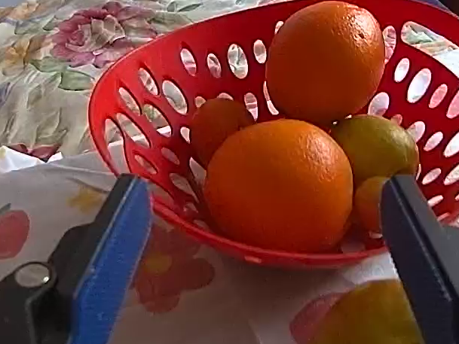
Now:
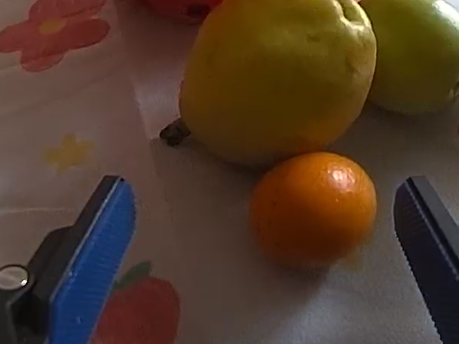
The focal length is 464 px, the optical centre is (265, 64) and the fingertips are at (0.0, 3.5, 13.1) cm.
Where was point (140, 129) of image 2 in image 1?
out of view
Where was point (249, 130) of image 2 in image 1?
out of view
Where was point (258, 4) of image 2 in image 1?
[378, 319]
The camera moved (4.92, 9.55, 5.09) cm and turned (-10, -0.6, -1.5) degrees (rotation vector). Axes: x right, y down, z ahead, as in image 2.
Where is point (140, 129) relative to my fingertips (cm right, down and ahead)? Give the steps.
In image 1: out of view, so can't triangulate
Estimated depth ≈ 18.1 cm
Right of the camera ≈ -5.1 cm
Down from the camera ≈ 2.6 cm
From the fingertips = (right, down, depth) - fingertips = (-5.1, 2.6, 18.1) - (0.0, 3.5, 13.1) = (-5.1, -0.9, 5.0) cm
Would closing now pinch that exact spot? no
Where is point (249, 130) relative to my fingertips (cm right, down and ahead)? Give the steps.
In image 1: out of view, so can't triangulate
Estimated depth ≈ 13.5 cm
Right of the camera = (x - centre x) × depth / focal length = (249 - 265) × 13.5 / 464 = -0.5 cm
Down from the camera = (y - centre y) × depth / focal length = (130 - 64) × 13.5 / 464 = 1.9 cm
From the fingertips = (right, down, depth) - fingertips = (-0.5, 1.9, 13.5) - (0.0, 3.5, 13.1) = (-0.5, -1.6, 0.4) cm
Would closing now pinch that exact spot? maybe
